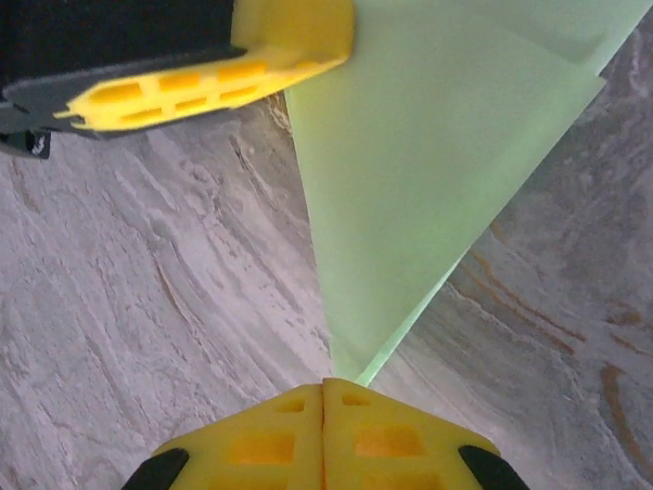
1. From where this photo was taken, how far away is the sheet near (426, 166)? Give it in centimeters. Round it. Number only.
10
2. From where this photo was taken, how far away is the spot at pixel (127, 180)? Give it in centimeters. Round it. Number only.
15
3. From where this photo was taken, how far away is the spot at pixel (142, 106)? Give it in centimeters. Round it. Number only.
9
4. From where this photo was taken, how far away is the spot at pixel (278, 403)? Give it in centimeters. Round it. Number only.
8
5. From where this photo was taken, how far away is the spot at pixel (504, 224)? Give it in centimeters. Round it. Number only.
9
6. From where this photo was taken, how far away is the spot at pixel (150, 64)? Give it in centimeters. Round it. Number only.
7
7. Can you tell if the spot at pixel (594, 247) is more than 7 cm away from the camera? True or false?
true
